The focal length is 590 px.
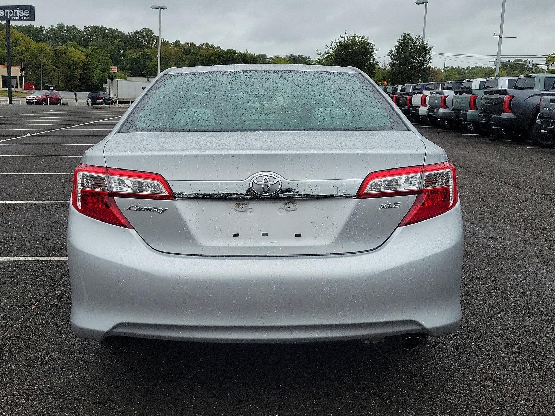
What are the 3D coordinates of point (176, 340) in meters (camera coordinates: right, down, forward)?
(-0.42, 0.55, 2.45)

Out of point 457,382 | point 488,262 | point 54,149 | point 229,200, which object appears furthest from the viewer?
point 54,149

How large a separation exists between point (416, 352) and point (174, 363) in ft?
4.30

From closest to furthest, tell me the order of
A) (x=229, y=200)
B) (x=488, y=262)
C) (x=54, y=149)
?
(x=229, y=200) < (x=488, y=262) < (x=54, y=149)

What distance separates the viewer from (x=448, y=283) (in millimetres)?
2510

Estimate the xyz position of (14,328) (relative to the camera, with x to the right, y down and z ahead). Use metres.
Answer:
(-1.55, 0.71, 3.47)

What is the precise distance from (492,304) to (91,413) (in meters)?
2.64

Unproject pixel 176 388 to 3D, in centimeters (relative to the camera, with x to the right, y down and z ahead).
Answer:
(-48, 85, 279)

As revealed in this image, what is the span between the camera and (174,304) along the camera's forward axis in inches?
93.4

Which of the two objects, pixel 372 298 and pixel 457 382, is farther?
pixel 457 382

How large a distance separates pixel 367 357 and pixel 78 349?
156 cm

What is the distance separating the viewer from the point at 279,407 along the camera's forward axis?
264 centimetres

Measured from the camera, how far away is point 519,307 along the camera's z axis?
12.8 feet

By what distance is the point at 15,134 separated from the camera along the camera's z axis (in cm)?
1730

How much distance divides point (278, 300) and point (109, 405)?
37.8 inches

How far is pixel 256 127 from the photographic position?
2.94 meters

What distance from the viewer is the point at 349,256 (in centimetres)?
239

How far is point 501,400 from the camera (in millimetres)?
2709

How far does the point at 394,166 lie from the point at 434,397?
112 cm

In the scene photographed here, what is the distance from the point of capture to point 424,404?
268 cm

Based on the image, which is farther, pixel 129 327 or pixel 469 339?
pixel 469 339

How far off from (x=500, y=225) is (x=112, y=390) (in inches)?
190
